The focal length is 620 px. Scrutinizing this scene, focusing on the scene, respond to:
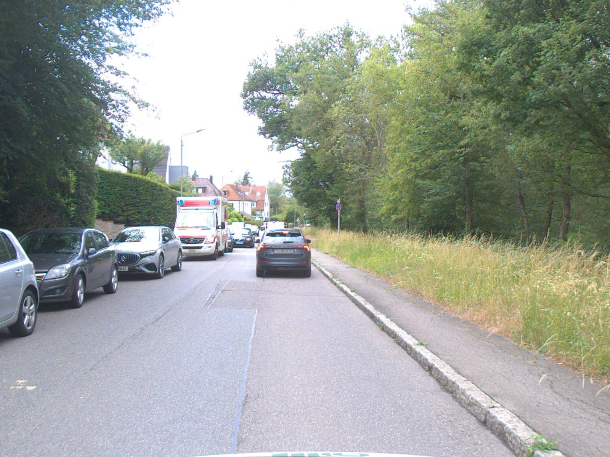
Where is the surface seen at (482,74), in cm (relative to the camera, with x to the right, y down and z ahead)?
(364, -303, 1275)

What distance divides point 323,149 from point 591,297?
37.3 metres

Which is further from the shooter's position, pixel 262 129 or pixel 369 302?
pixel 262 129

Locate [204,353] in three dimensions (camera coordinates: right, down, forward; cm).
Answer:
(-121, 145, 742)

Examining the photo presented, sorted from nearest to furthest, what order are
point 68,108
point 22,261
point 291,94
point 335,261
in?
point 22,261 → point 68,108 → point 335,261 → point 291,94

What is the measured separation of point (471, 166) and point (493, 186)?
3.28m

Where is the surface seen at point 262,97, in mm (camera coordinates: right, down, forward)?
(-4081, -12003, 58933)

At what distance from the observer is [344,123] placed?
1641 inches

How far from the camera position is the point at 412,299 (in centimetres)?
1270

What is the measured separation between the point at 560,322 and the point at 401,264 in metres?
9.60

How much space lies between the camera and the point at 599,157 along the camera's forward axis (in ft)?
48.9

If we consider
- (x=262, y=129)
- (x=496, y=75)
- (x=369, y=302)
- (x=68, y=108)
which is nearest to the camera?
(x=369, y=302)

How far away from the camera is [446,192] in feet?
82.0

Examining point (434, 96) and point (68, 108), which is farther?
point (434, 96)

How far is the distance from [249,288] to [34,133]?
6619 millimetres

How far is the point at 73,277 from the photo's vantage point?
11.1 m

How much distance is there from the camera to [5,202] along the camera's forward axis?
15.5m

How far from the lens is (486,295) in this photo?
10098 mm

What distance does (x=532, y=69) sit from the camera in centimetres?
1266

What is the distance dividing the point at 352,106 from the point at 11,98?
79.6 feet

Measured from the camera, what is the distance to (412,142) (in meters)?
28.6

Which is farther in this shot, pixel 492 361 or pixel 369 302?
pixel 369 302

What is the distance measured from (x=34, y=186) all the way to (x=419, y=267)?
12.3 metres
